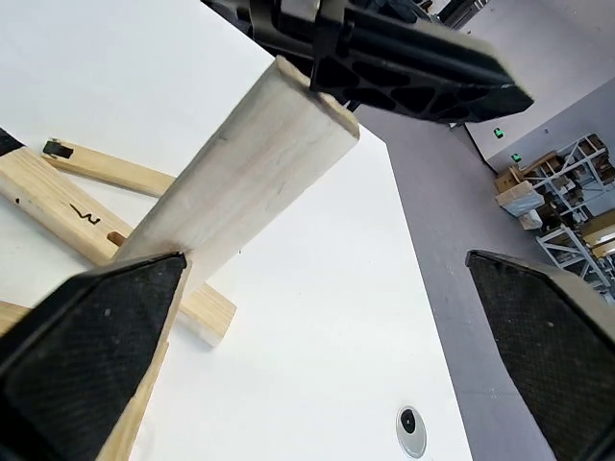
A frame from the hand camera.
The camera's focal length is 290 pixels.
<question>Farther one, pixel (x=220, y=197) or pixel (x=100, y=374)?</question>
<answer>pixel (x=220, y=197)</answer>
<question>Report the point-to-point distance between pixel (x=220, y=197) and pixel (x=145, y=245). I need it in inches. Leave out the unit.</question>
<answer>1.2</answer>
<question>Checking: how far is pixel (x=311, y=403) from my camera right now (inches)? Leave out the unit.</question>
<answer>12.6</answer>
<question>Could you estimate how far pixel (x=145, y=245) is from the camera (inches)? Leave out the unit.</question>
<answer>3.9</answer>
<question>What's the depth of pixel (x=233, y=398) in this frame (inches)? Leave out the unit.</question>
<answer>10.7</answer>
